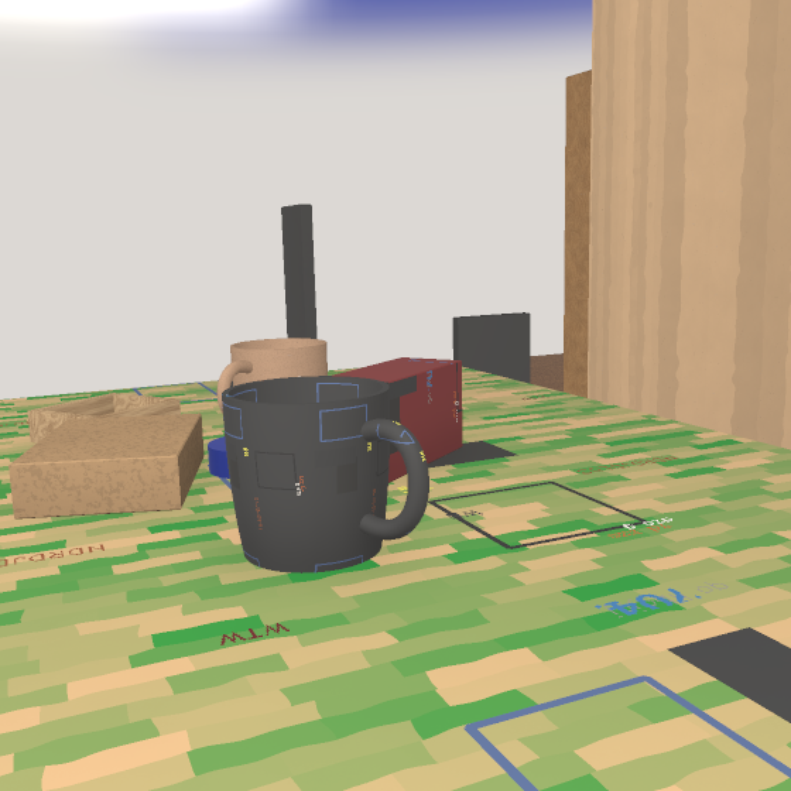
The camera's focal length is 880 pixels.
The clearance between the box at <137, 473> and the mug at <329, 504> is 7.1 cm.
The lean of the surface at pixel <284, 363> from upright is 1°.
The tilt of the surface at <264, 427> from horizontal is 89°.
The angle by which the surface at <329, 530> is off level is 83°.
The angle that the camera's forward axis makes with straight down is 80°.
